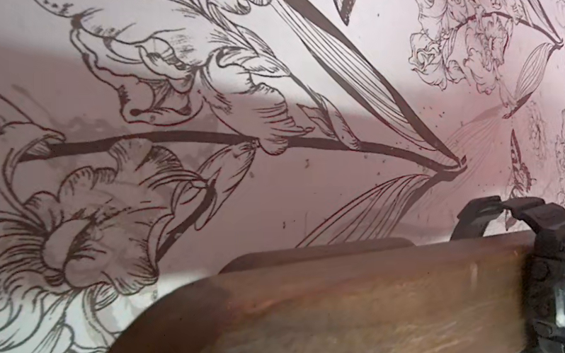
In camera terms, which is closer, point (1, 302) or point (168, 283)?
point (1, 302)

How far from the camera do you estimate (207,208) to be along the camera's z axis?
0.200 m

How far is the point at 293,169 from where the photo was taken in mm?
229

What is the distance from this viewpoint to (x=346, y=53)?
260 mm

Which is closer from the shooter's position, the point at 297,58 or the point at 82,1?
the point at 82,1

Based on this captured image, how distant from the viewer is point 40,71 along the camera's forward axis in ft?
0.556

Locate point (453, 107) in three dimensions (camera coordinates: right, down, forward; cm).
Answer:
(12.5, -4.7, 33.0)

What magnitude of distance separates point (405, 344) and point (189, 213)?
0.315ft

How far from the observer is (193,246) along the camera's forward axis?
0.195 meters

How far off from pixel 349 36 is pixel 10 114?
159 millimetres

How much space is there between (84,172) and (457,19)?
0.932ft

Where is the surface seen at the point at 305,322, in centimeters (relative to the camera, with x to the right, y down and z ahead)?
(0.6, 3.0, 10.8)

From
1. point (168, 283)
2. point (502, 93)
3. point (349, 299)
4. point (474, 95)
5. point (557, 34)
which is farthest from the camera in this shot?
point (557, 34)

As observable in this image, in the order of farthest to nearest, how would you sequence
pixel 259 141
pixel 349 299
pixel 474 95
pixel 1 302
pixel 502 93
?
pixel 502 93 → pixel 474 95 → pixel 259 141 → pixel 1 302 → pixel 349 299

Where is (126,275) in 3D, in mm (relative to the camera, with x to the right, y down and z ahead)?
(-47, 30, 180)

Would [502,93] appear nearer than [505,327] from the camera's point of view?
No

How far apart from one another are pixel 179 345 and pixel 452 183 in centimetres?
26.4

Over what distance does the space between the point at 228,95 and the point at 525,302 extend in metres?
0.150

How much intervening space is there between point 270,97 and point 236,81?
0.059 ft

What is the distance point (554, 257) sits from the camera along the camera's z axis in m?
0.182

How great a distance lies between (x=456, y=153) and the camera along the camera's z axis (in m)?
0.328

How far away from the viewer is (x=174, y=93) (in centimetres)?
19.6

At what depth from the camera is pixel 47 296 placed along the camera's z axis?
16.6 centimetres
